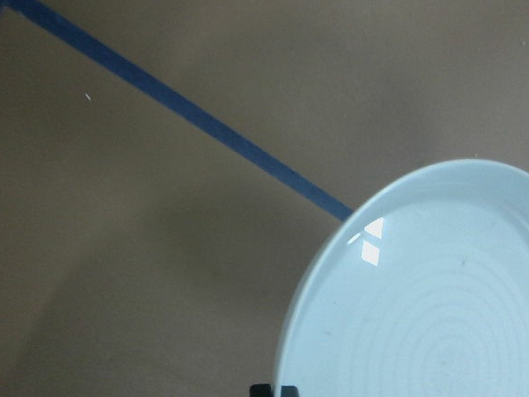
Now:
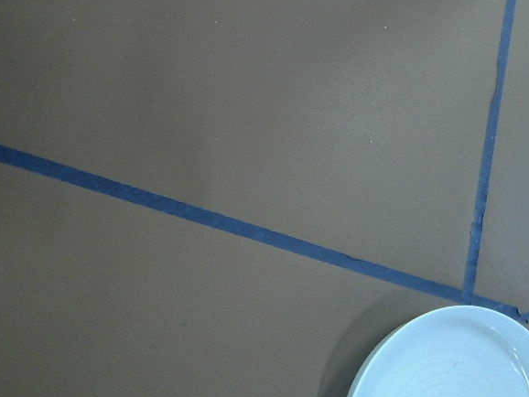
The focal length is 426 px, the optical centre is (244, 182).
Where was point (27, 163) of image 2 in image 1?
[169, 100]
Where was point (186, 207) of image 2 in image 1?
[308, 186]
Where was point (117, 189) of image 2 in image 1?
[250, 152]
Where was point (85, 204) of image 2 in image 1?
[215, 159]
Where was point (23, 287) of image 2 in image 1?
[137, 233]
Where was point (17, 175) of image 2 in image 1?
[155, 110]
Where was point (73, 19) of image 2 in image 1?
out of view
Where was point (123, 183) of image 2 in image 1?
[256, 146]
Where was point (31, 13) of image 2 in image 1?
out of view
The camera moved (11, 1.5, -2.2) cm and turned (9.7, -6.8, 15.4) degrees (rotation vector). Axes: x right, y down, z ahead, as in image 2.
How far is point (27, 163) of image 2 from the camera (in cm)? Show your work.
Same point in image 1: (169, 100)
Lens distortion: small
Corrected for the turn = (169, 100) rotated by (-9.7, 6.8, -15.4) degrees = (212, 188)
Disparity in x = 212 - 27 = 185 px
Pixels from centre = 212 - 244 = -32 px
Depth = (focal length · move right - pixels from centre · move ahead) / disparity = (426 · 11 - (-32) · (-2.2)) / 185 = (4686 - 70.4) / 185 = 4615.6 / 185 = 24.9 cm
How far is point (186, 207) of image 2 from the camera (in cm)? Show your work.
Same point in image 1: (308, 186)
Lens distortion: small
Corrected for the turn = (308, 186) rotated by (-9.7, 6.8, -15.4) degrees = (370, 234)
Disparity in x = 370 - 186 = 184 px
Pixels from centre = 370 - 244 = 126 px
Depth = (focal length · move right - pixels from centre · move ahead) / disparity = (426 · 11 - 126 · (-2.2)) / 184 = (4686 - (-277.2)) / 184 = 4963.2 / 184 = 27.0 cm
